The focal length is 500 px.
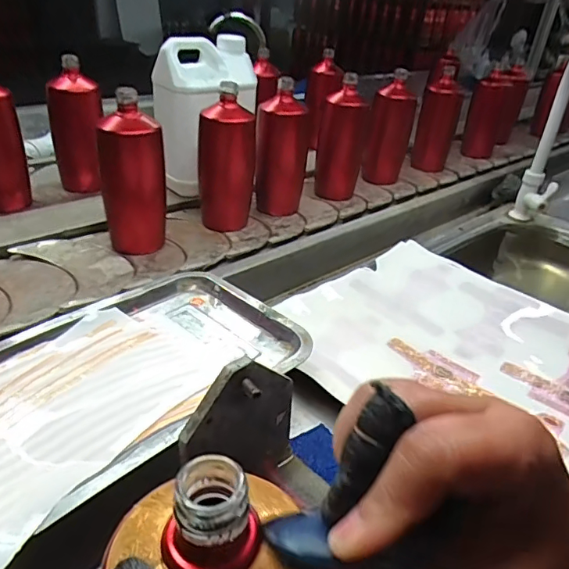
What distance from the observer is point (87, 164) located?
86.6 cm

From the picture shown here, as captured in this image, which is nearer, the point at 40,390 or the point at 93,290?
the point at 40,390

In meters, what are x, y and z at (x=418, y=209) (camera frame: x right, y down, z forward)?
(0.243, -0.135, 0.905)

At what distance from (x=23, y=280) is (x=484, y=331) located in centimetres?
57.0

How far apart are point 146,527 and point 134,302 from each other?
377mm

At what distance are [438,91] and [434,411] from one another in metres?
1.004

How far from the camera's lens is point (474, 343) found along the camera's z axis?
58.1 centimetres

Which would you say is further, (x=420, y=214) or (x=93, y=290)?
(x=420, y=214)

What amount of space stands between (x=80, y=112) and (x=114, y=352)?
519 millimetres

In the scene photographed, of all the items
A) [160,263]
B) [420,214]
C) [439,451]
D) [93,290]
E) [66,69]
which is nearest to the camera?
[439,451]

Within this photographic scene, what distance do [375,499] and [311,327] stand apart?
0.409 metres

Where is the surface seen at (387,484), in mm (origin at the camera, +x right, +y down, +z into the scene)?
(34, 66, 164)

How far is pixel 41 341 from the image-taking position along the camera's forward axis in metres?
0.465

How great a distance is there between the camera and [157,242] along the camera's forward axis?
0.718 m

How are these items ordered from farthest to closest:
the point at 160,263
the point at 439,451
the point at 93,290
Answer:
the point at 160,263
the point at 93,290
the point at 439,451

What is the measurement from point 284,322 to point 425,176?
688mm

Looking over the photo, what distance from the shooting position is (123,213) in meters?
0.686

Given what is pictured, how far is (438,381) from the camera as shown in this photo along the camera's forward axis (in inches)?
20.74

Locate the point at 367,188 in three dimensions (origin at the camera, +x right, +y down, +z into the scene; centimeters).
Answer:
(16.5, -19.0, 99.1)

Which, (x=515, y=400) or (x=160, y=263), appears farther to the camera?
(x=160, y=263)

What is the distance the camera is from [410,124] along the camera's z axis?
1092mm

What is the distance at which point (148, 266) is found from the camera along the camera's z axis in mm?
667

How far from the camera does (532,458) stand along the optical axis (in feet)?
0.550
